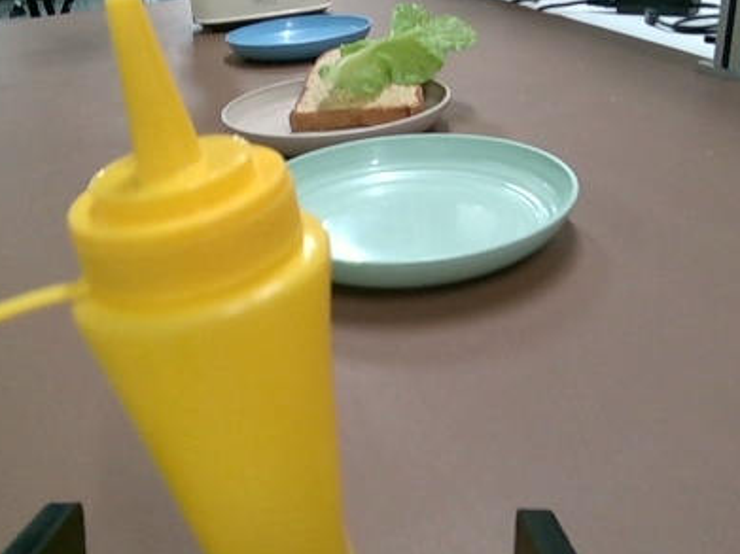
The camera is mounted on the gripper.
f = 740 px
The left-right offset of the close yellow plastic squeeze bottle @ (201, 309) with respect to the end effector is 0.012 meters left.
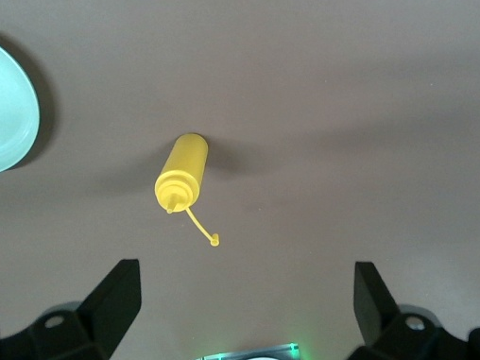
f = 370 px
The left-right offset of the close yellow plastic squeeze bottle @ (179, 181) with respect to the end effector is 0.084 meters left.
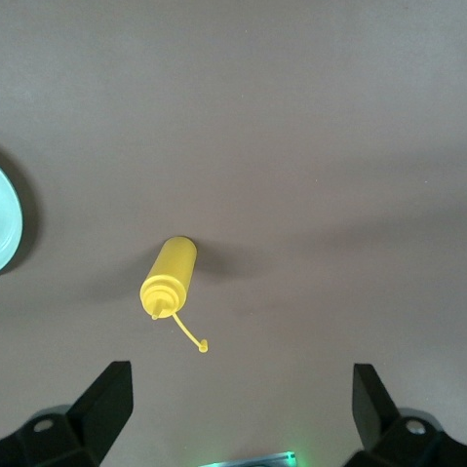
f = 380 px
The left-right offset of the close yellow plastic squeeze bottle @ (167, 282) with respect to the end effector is 0.091 meters left.
